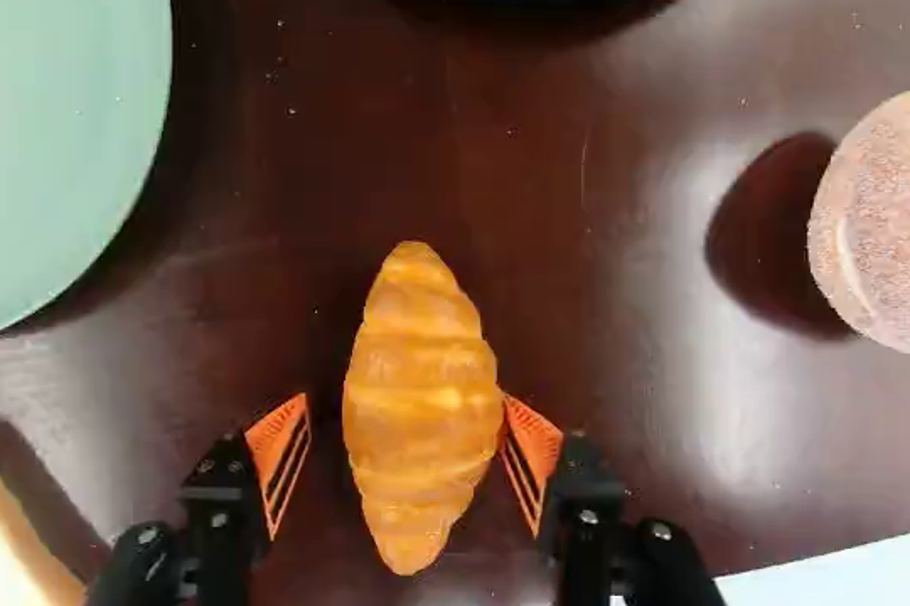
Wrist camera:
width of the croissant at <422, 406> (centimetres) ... 6.3
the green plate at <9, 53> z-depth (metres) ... 0.158
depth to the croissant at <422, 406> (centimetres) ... 14.8
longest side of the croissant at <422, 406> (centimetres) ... 13.6
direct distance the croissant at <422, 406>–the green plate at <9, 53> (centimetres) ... 22.6
